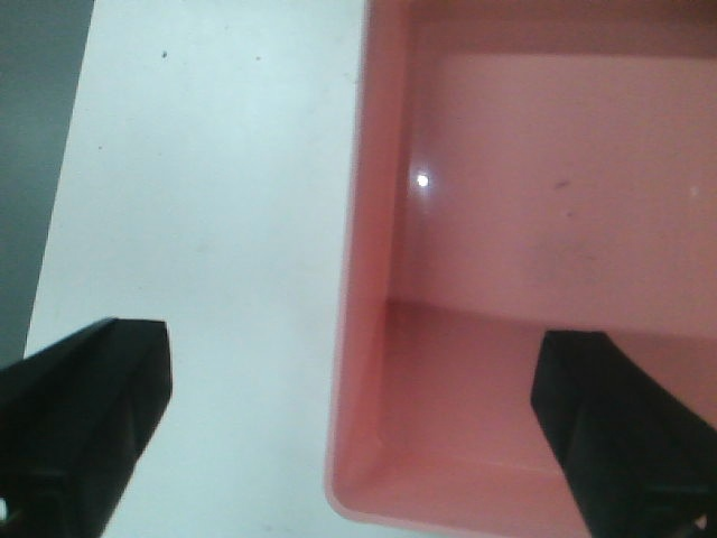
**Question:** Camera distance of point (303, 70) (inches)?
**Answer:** 13.8 in

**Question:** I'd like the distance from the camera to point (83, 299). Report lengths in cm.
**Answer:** 35.8 cm

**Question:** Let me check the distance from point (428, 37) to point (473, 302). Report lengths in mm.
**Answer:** 158 mm

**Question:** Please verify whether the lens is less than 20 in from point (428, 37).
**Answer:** yes

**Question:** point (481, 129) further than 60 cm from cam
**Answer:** no

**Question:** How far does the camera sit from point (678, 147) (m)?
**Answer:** 0.304 m

